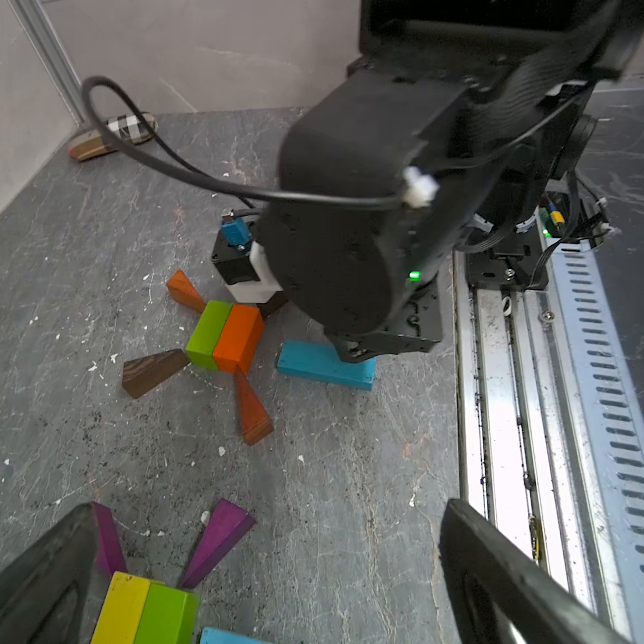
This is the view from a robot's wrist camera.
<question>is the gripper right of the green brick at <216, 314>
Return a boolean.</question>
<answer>true</answer>
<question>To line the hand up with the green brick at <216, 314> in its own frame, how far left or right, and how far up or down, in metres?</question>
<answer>0.055 metres to the left and 0.084 metres down</answer>
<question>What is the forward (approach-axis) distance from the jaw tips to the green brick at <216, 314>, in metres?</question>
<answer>0.282 metres</answer>
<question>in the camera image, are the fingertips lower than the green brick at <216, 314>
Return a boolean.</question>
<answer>true</answer>
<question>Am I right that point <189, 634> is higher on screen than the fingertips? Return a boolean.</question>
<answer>false</answer>
